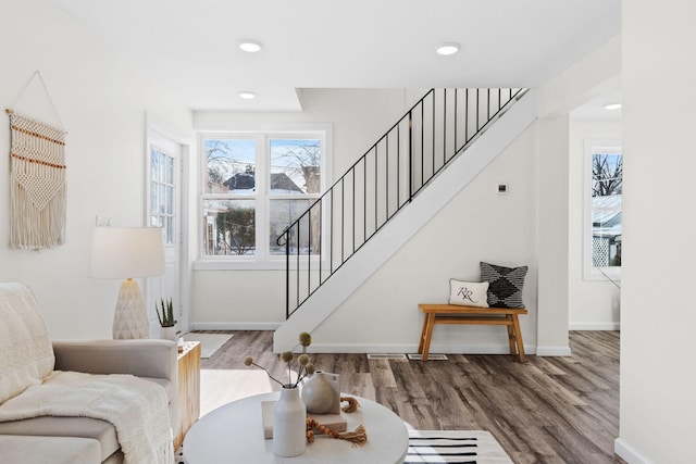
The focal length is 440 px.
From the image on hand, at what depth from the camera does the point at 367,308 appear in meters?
4.45

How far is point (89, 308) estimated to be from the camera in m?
3.01

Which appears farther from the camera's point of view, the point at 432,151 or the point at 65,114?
the point at 432,151

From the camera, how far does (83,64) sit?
2.93 metres

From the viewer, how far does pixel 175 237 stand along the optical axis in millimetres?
4938

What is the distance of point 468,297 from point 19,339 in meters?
3.44

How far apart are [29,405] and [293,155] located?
13.7ft

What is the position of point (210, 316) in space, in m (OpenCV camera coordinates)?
(-1.67, 1.03, 5.38)

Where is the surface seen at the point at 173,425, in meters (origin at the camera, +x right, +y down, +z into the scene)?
(-0.88, 0.97, 2.23)

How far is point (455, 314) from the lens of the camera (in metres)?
4.34

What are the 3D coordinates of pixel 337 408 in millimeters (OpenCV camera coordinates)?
(-41, 700, 1764)

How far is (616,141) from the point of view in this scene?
5457 mm

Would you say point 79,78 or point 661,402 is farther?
point 79,78

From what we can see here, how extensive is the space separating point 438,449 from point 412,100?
405 cm

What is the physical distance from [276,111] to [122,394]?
4.05m

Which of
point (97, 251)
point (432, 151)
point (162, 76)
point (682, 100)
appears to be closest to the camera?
point (682, 100)

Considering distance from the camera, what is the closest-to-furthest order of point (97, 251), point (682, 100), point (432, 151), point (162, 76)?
point (682, 100) → point (97, 251) → point (162, 76) → point (432, 151)

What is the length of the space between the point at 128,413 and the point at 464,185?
356 cm

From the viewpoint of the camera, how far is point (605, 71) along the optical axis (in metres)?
3.27

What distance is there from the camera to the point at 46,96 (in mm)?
2553

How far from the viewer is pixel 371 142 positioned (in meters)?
5.36

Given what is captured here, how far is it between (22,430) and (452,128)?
494 centimetres
